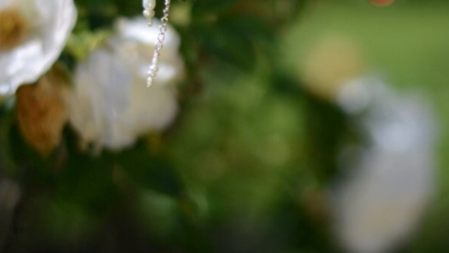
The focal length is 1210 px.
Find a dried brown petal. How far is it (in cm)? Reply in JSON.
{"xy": [43, 111], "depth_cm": 51.9}
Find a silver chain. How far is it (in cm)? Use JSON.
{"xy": [159, 42], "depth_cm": 50.5}
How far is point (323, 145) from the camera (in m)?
0.779
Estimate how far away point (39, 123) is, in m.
0.520
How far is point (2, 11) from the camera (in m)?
0.532
